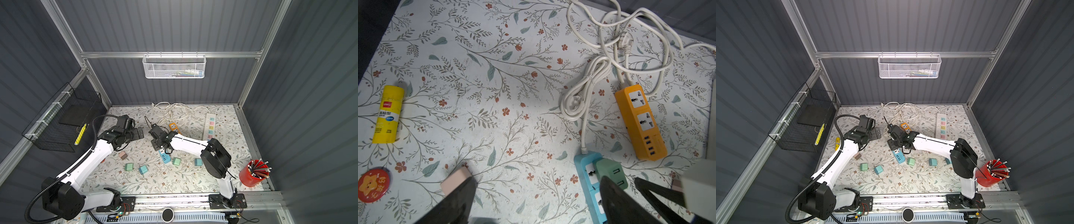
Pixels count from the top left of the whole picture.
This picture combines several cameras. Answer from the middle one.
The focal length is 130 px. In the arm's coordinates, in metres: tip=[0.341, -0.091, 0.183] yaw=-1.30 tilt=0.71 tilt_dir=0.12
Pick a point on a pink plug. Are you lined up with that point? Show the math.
Pink plug: at (454, 180)
Spot straight below the gripper: (525, 159)
Error right in the picture ~ -0.121 m
Error up in the picture ~ -0.028 m
Picture right, in the arm's axes = (cos(yaw), sin(yaw)) = (cos(-1.30), sin(-1.30)) = (0.267, -0.964)
Picture up, in the arm's axes = (-sin(yaw), cos(yaw)) = (0.964, 0.267)
Move = error right * picture right + error up * picture up = -0.121 * (0.267, -0.964) + (-0.028) * (0.964, 0.267) = (-0.059, 0.109) m
Target = tip + move = (0.341, -0.091) + (-0.059, 0.109) = (0.282, 0.018) m
Length of the move = sqrt((-0.059)**2 + 0.109**2) = 0.124 m
Lined up (within 0.02 m)? 0.124 >= 0.02, so no
